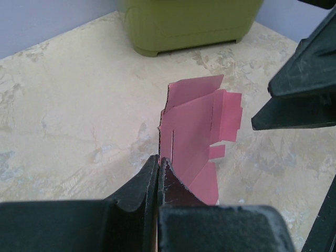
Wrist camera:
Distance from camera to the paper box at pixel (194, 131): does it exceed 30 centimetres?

no

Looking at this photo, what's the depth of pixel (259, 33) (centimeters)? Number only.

61.9

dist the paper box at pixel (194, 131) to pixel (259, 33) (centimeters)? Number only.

54.6

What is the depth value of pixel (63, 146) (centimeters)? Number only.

36.8

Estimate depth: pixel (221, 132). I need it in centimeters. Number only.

30.1

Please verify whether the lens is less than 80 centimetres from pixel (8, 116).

yes

